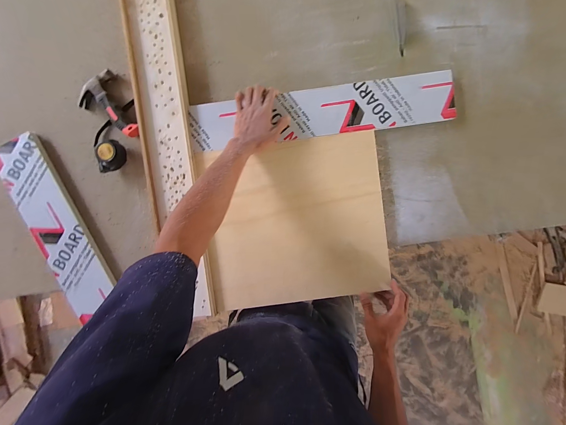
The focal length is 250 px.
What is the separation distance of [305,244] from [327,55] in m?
0.44

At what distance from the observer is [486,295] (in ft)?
4.36

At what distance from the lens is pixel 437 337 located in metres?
1.35

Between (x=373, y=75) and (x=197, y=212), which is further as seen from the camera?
(x=373, y=75)

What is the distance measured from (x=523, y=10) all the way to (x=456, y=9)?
5.45 inches

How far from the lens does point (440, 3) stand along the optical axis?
1.845 feet

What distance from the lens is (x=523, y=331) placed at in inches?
51.76

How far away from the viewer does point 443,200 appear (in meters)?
0.59

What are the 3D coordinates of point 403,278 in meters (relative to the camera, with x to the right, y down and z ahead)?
(0.659, 0.358, 1.356)

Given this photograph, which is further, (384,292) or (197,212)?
(384,292)

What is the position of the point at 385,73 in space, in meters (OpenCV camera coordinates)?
(0.234, -0.315, 0.565)

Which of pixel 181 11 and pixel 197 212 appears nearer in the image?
pixel 197 212

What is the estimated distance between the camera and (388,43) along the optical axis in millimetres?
570

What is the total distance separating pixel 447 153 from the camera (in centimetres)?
58.4

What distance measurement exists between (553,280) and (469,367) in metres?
0.63

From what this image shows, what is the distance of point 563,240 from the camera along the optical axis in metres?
1.25

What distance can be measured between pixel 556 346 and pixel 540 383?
21.1 cm

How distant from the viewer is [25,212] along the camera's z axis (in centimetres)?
58.0

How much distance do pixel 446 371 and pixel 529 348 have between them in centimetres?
44.4

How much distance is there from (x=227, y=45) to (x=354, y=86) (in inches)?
12.31

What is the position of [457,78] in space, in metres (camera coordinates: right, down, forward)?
(0.407, -0.314, 0.582)
